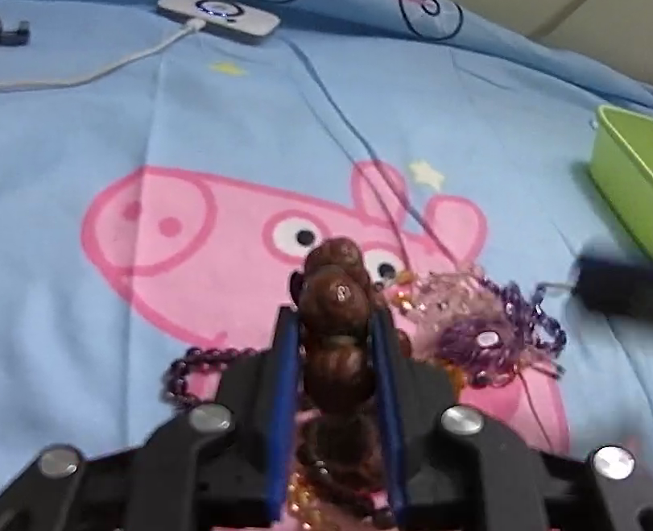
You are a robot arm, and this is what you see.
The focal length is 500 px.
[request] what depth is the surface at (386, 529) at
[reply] 16.4 cm.
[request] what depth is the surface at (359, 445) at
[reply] 12.6 cm.
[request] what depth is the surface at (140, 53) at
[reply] 30.0 cm.
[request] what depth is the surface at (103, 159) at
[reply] 23.6 cm.
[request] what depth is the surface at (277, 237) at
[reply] 24.0 cm.
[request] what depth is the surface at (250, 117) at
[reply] 29.3 cm.
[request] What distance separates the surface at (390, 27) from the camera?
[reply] 40.7 cm.
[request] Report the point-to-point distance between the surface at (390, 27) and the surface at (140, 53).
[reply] 22.7 cm.
